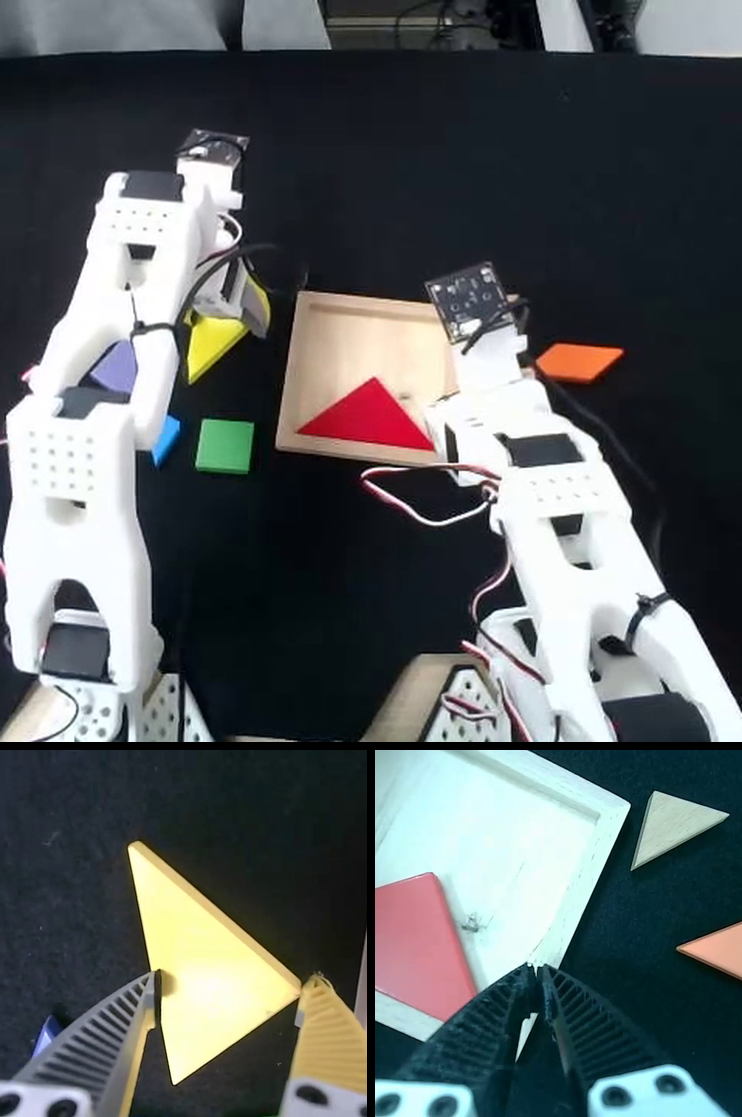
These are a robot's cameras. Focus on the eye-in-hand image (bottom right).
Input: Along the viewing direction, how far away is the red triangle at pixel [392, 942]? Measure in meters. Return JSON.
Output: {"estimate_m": 0.145}
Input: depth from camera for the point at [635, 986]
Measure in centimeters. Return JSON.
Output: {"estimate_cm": 15.2}
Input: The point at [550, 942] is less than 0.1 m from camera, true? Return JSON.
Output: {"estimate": false}
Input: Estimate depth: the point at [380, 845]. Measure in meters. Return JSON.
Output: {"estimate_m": 0.149}
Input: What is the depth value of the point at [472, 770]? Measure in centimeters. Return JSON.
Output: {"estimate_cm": 15.2}
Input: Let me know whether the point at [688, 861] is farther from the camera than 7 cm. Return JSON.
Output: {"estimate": true}
